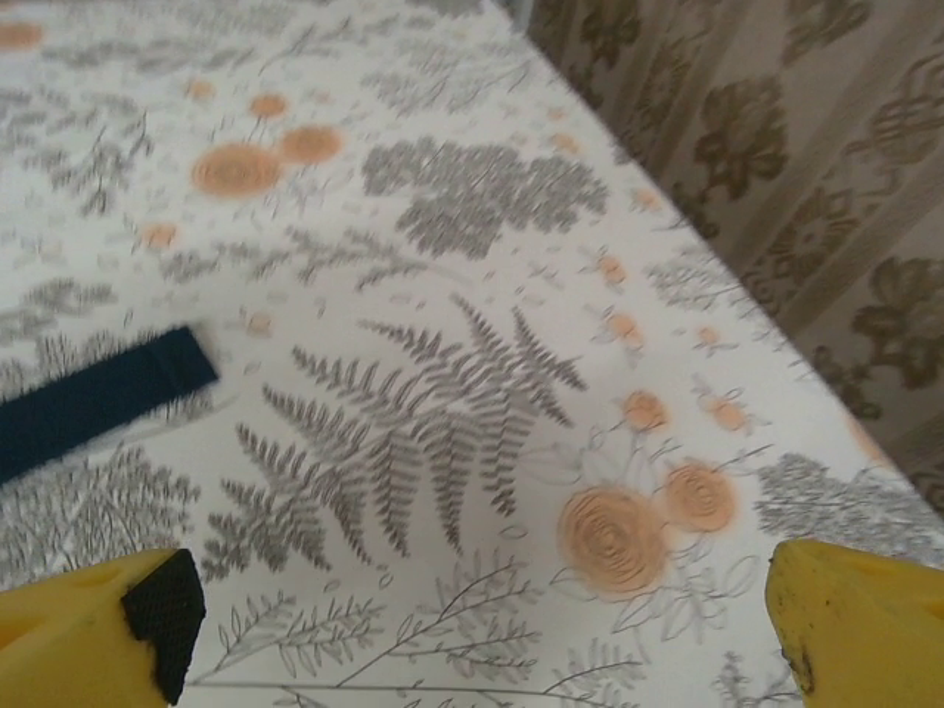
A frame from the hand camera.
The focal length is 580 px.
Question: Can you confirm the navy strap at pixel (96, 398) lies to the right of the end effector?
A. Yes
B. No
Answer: B

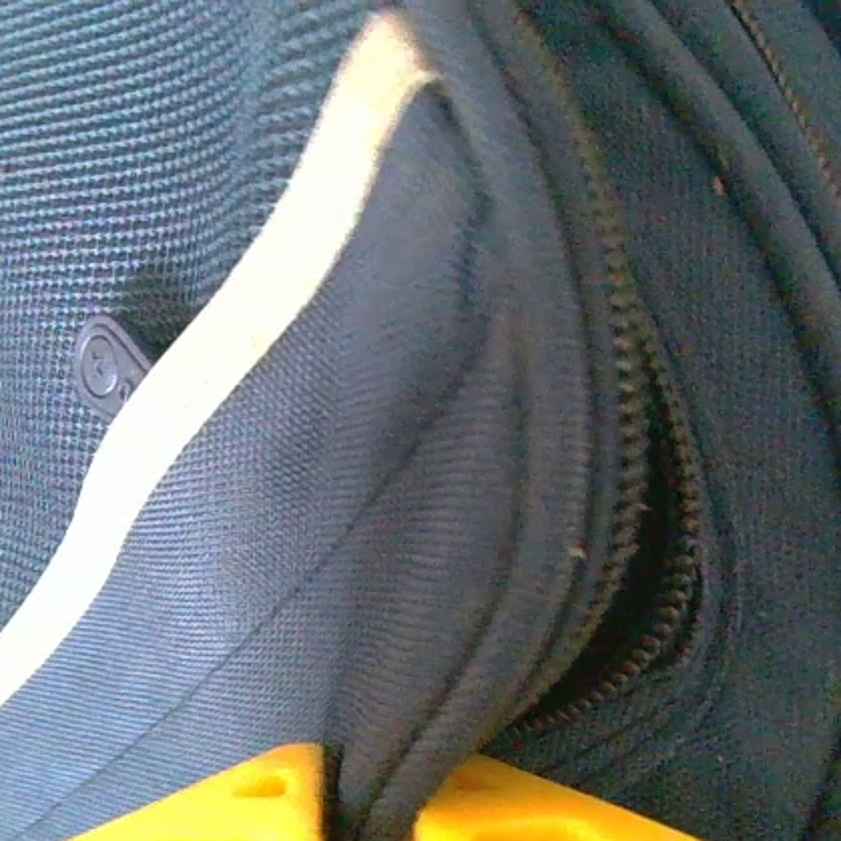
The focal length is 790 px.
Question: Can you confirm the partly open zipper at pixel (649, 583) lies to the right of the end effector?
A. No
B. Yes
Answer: B

